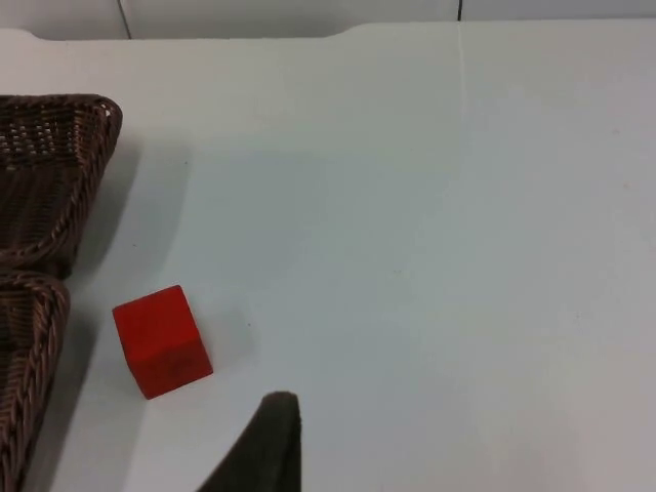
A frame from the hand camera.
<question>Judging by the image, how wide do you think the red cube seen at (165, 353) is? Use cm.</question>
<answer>approximately 4.6 cm</answer>
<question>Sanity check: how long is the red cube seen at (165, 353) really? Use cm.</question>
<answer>approximately 6.5 cm</answer>
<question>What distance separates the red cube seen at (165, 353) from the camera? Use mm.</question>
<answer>approximately 399 mm</answer>
